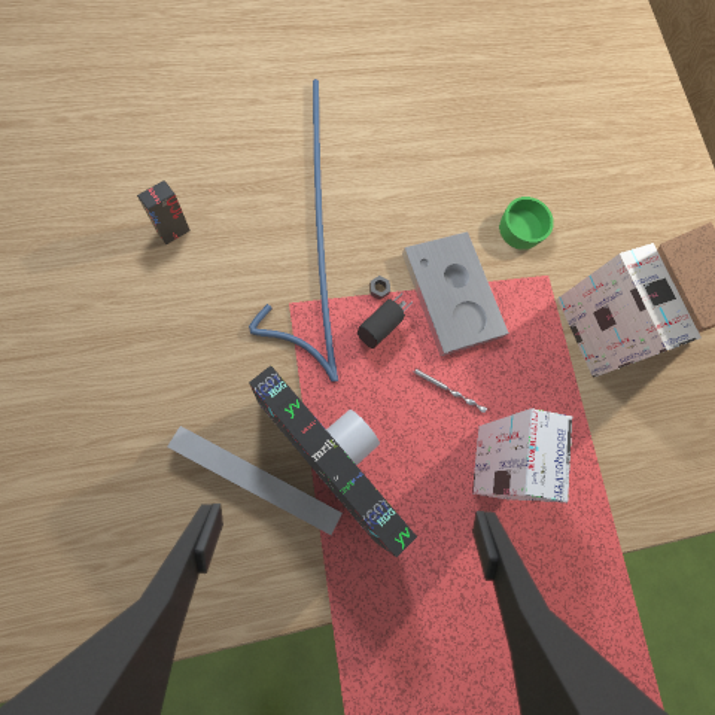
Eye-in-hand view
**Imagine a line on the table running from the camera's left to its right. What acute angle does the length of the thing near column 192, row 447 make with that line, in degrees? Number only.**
27

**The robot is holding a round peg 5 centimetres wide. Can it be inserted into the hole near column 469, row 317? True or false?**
false

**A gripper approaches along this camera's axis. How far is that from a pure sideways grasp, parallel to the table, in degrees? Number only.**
74

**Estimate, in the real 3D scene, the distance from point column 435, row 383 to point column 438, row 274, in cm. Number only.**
11

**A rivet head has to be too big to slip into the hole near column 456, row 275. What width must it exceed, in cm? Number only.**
3

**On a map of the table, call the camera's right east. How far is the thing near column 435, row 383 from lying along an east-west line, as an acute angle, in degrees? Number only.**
29

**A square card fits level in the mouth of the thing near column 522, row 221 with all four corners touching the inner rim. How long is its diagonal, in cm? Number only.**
5

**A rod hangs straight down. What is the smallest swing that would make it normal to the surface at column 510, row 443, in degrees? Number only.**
90

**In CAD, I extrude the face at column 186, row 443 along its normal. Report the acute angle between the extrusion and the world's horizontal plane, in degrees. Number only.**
90

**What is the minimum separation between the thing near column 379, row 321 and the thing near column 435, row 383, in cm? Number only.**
4

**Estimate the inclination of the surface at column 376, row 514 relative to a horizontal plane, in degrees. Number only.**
1

